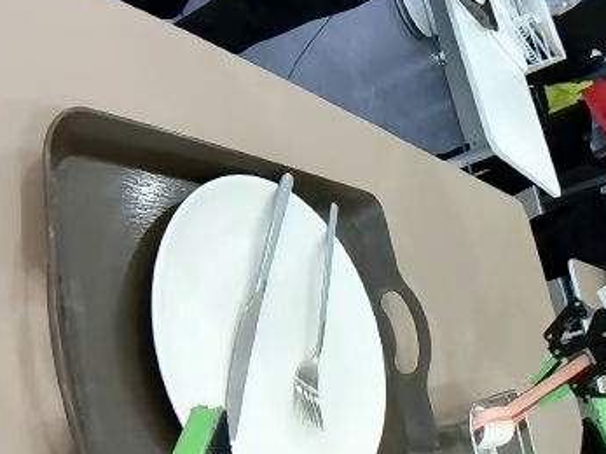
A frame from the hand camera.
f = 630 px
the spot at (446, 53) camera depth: 1303 millimetres
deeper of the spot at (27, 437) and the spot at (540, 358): the spot at (540, 358)
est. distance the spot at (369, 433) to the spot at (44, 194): 321 millimetres
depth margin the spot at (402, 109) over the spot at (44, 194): 2639 millimetres
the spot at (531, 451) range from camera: 717 millimetres
